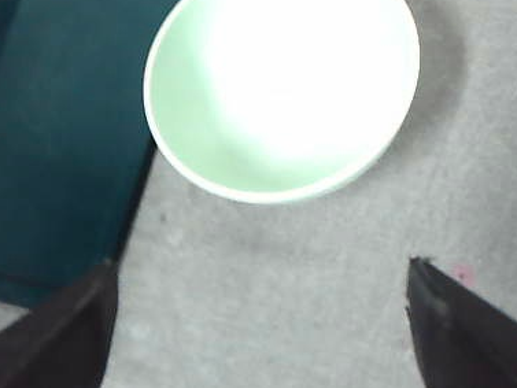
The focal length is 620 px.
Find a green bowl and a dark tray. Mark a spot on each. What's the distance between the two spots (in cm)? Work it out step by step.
Green bowl: at (284, 74), depth ≈ 36.3 cm
Dark tray: at (34, 119), depth ≈ 38.8 cm
Difference across the image ≈ 15.7 cm
Depth difference = 38.8 - 36.3 = 2.5 cm
Total distance = √(difference across the image² + depth difference²) = √(15.7² + 2.5²) = 15.9 cm
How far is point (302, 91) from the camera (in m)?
0.356
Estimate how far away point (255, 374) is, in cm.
30.1
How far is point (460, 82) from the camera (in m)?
0.330
